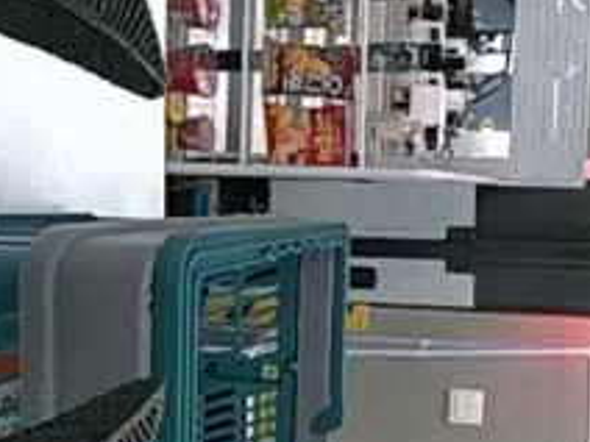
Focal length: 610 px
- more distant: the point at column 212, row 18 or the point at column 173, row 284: The point at column 212, row 18.
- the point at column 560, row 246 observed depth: 1.31 m.
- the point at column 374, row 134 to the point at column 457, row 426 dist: 1.29 m.
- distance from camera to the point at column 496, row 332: 2.12 m.
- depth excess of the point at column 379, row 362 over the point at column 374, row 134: 0.85 m.
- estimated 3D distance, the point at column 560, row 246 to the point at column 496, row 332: 0.89 m.
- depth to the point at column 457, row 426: 2.14 m.
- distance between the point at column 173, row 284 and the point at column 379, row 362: 2.10 m.
